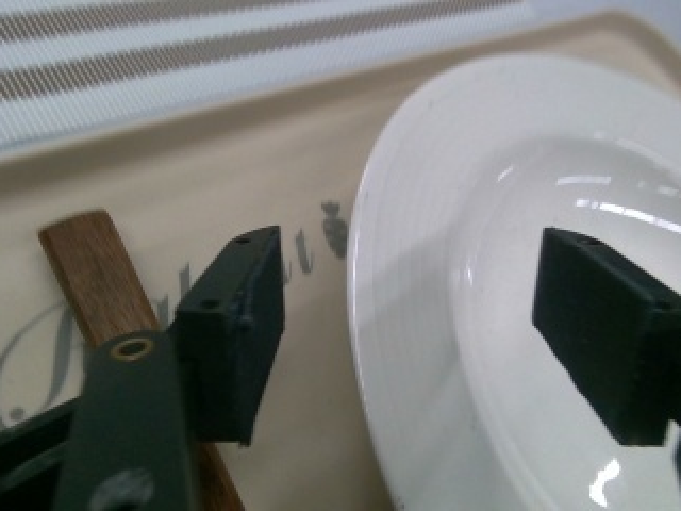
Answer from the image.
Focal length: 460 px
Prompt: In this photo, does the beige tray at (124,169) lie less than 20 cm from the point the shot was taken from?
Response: yes

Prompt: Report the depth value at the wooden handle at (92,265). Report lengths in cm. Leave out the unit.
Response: 11.2

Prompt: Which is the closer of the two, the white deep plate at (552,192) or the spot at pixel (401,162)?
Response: spot at pixel (401,162)

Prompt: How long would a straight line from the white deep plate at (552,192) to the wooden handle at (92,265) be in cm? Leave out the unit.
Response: 15.7

